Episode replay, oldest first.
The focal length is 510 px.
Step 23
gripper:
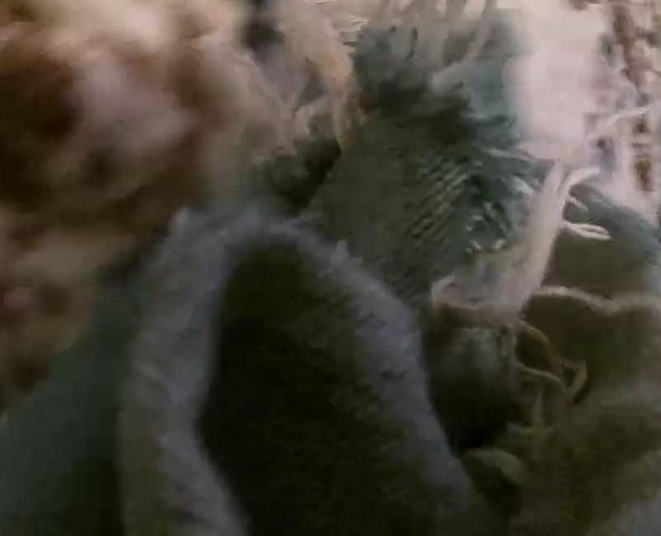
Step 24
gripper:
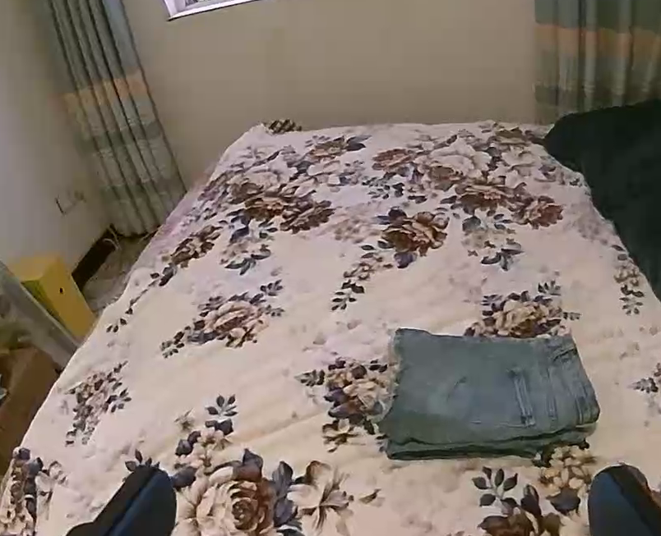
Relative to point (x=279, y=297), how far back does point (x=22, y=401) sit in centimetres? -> 34.3 centimeters, approximately.
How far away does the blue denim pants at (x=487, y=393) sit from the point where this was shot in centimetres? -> Around 73.4 centimeters.
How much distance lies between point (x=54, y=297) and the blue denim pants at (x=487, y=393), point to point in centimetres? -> Estimated: 160.6 centimeters.
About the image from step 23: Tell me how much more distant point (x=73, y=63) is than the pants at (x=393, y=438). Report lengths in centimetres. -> Something like 3.6 centimeters.
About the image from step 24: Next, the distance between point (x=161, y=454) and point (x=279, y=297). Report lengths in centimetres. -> roughly 42.2 centimeters
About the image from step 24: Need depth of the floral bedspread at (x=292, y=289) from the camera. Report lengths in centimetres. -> That's 108.6 centimeters.
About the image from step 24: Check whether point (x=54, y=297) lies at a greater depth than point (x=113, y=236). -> no
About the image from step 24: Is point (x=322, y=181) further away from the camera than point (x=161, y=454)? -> yes
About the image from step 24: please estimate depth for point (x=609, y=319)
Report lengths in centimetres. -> About 87.1 centimeters.
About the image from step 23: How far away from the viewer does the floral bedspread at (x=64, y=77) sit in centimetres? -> About 10.6 centimeters.
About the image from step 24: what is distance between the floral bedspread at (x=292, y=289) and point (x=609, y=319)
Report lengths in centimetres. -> approx 66.3 centimeters
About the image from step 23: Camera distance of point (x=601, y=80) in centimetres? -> Estimated at 44.6 centimeters.
